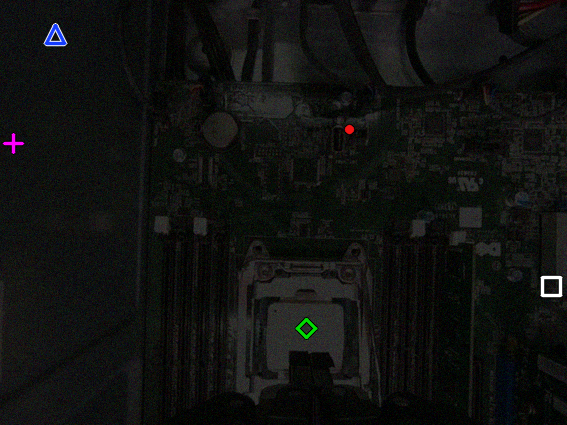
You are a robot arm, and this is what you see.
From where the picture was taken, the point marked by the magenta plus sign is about 10.1 centimetres away.
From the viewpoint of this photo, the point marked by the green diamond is 19.1 centimetres away.
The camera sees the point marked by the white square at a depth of 19.9 centimetres.
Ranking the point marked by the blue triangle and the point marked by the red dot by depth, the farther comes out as the point marked by the red dot.
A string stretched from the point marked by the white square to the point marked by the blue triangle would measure 26.6 centimetres.
